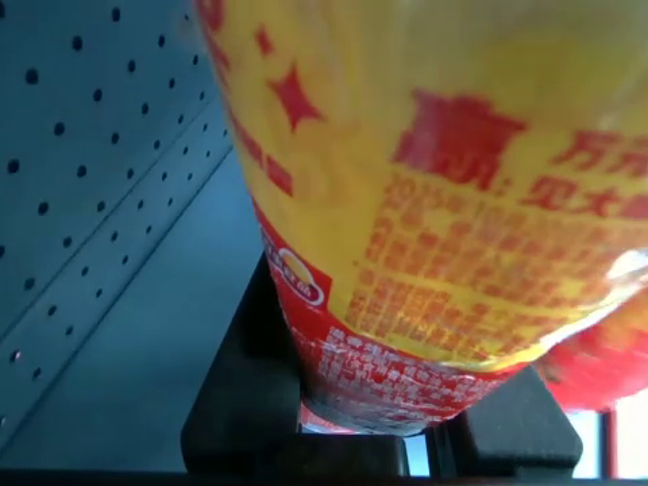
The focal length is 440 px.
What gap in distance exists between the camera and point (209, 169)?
314mm

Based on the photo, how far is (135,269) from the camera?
0.877ft

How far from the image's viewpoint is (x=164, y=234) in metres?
0.285

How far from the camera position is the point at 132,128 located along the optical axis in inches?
8.49

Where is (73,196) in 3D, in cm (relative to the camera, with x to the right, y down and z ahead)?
(-11.0, -2.0, 19.3)

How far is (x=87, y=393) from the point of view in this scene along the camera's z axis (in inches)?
9.06

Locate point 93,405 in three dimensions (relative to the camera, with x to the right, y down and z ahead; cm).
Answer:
(-12.0, 8.5, 22.8)

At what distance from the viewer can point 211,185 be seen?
316 millimetres

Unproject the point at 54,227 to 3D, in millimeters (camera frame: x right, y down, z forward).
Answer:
(-116, -7, 190)

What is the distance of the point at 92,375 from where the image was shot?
0.235 m

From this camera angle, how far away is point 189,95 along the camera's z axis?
9.93 inches

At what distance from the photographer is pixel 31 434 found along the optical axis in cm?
21.7
